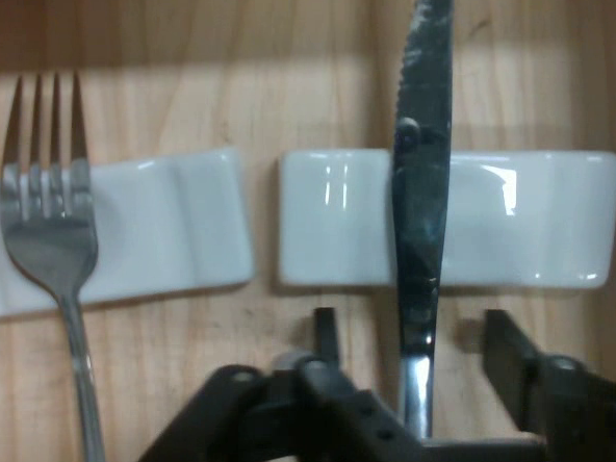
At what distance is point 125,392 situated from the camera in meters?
0.217

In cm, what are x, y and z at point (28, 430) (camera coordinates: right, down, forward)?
(-9.5, 6.8, 21.7)

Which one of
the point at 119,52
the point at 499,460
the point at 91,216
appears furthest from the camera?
the point at 119,52

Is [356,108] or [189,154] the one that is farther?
[356,108]

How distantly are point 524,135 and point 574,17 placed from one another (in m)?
0.044

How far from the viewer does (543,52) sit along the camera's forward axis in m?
0.218

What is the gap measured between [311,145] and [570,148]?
89 millimetres

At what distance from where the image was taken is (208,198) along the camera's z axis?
0.648ft

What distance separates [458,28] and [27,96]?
0.486 ft

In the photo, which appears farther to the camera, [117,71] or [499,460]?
[117,71]

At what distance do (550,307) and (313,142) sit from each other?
100 mm

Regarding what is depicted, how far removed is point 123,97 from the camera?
0.215 m

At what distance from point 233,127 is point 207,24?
36 mm

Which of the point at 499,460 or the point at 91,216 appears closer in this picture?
the point at 499,460

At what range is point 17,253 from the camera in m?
0.196

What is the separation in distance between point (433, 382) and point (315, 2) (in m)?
0.137

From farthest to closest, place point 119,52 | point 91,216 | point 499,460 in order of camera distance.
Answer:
point 119,52, point 91,216, point 499,460

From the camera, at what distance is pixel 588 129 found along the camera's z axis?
219mm

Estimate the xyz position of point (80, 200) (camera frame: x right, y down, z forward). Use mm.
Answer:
(-70, -9, 193)

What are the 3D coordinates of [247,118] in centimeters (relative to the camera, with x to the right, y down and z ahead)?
(-2.1, -3.9, 21.6)

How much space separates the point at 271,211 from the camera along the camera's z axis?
21.7cm

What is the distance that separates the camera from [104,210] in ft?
0.641

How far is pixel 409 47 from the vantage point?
20.4 cm
